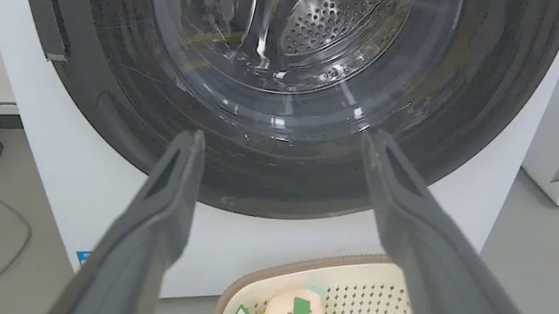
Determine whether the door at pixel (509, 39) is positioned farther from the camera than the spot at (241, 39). Nope
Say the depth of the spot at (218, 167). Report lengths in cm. 44.7 centimetres
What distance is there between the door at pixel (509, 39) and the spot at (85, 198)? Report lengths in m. 0.509 metres
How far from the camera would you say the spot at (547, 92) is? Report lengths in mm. 458 millimetres
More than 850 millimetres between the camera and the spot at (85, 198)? Nope
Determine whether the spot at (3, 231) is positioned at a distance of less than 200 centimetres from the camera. Yep
